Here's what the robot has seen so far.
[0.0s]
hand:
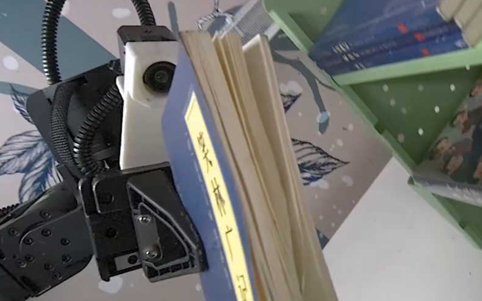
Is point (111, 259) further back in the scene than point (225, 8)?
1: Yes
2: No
2
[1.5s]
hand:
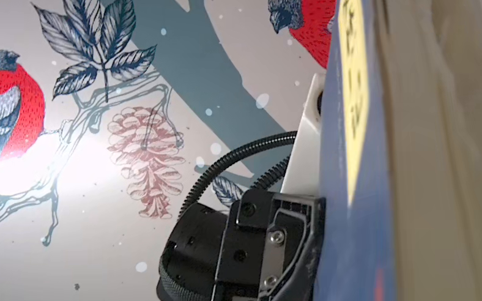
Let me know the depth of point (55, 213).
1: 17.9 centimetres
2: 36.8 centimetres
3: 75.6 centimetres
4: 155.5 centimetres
3
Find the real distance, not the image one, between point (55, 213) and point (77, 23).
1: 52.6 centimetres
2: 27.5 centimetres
2
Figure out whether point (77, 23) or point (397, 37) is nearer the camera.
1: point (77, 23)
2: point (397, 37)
2
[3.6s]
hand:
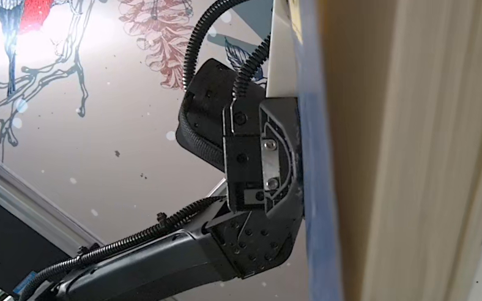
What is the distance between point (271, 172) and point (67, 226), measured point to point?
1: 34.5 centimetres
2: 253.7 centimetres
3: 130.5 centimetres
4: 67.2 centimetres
4
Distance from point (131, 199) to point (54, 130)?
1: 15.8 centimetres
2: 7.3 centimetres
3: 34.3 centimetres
1
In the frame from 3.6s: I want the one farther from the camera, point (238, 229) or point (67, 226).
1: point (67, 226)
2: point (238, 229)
1
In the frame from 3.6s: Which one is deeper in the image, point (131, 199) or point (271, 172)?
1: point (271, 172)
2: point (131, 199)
2
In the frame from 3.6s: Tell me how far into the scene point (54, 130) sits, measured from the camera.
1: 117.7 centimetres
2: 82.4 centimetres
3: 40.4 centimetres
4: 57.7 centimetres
2
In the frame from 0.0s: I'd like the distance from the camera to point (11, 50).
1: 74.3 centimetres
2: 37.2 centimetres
1
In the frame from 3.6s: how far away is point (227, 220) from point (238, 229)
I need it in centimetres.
1.1 centimetres.
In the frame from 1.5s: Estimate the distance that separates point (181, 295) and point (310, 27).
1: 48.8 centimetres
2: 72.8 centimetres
1
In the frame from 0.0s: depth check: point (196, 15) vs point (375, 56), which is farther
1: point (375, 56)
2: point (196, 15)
2
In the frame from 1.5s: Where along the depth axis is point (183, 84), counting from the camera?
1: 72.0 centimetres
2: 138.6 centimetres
1
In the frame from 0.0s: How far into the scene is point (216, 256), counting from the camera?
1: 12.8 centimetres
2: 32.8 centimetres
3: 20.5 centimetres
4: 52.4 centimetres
3
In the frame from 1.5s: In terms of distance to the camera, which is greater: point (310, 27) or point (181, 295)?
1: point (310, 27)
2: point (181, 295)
1
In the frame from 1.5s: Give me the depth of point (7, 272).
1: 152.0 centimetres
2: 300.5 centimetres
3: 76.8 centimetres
3
